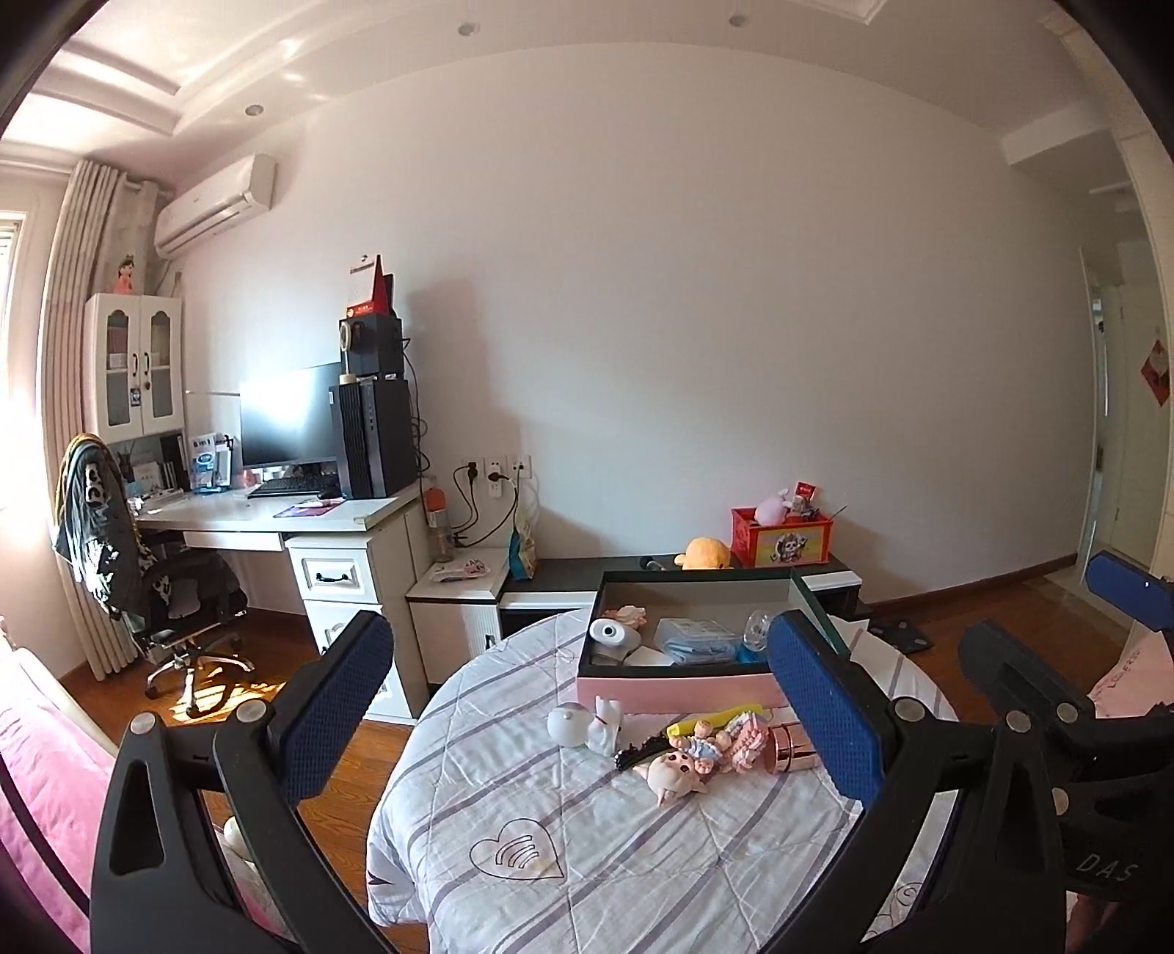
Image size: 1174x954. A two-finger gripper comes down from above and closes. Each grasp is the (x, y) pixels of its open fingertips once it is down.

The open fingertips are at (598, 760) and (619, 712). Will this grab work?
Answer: Yes

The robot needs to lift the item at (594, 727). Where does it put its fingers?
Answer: [[542, 728], [624, 743]]

